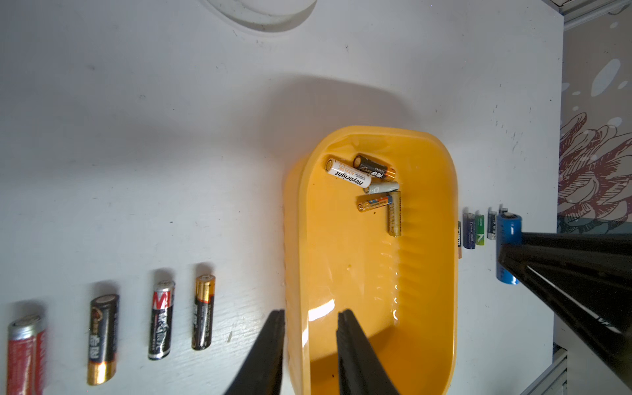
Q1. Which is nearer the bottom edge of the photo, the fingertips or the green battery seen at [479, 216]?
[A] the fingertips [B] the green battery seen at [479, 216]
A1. A

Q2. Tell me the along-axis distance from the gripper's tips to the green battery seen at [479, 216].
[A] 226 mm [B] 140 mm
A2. A

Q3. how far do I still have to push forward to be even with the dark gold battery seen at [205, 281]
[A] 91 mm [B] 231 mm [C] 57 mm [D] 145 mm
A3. C

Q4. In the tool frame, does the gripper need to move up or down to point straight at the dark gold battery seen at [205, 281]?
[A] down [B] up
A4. A

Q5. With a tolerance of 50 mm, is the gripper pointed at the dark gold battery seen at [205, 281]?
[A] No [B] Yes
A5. A

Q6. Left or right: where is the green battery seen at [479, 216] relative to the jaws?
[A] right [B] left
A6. A

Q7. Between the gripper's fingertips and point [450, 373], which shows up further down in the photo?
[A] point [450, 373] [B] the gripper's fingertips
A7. A

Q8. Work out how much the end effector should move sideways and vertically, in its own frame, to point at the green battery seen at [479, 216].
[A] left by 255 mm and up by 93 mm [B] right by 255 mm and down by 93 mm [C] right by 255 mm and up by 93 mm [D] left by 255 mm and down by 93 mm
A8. B

